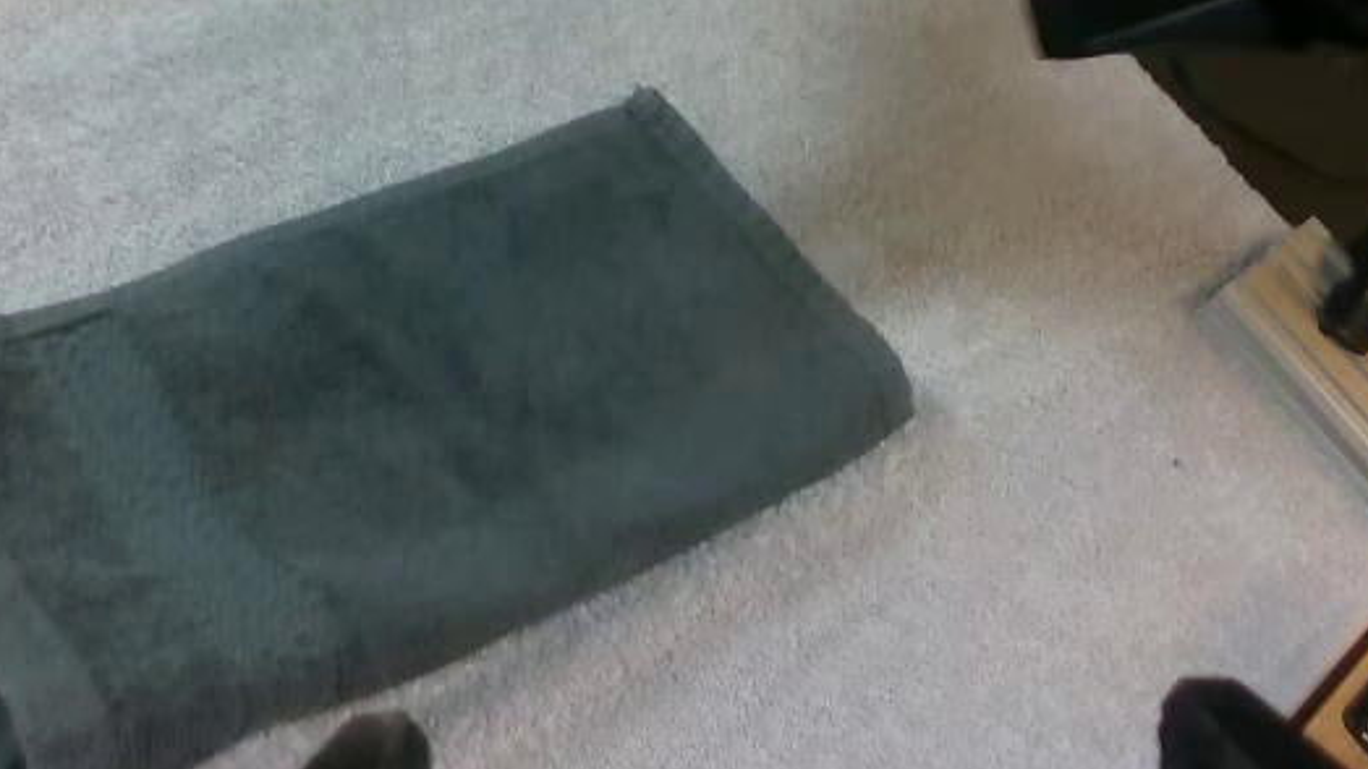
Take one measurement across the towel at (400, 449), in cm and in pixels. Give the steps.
True size ≈ 12.8 cm
Opposite edges: (313, 218), (475, 647)
Apparent size = √((475 − 313)² + (647 − 218)²) = 459 px
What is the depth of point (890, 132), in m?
0.59
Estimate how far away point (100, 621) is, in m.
0.37
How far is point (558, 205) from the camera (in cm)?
49.3
